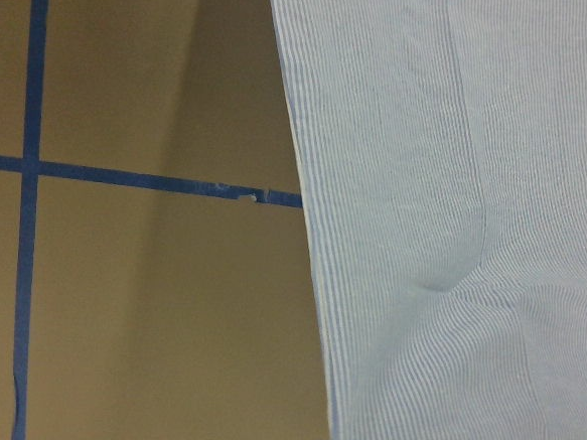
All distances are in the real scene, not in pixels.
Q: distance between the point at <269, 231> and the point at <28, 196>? around 163 mm
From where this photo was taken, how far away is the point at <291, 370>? around 375 mm
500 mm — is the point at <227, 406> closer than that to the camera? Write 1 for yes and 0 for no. 1
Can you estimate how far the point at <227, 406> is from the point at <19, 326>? around 163 mm
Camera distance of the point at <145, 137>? around 318 mm
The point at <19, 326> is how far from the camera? around 335 mm
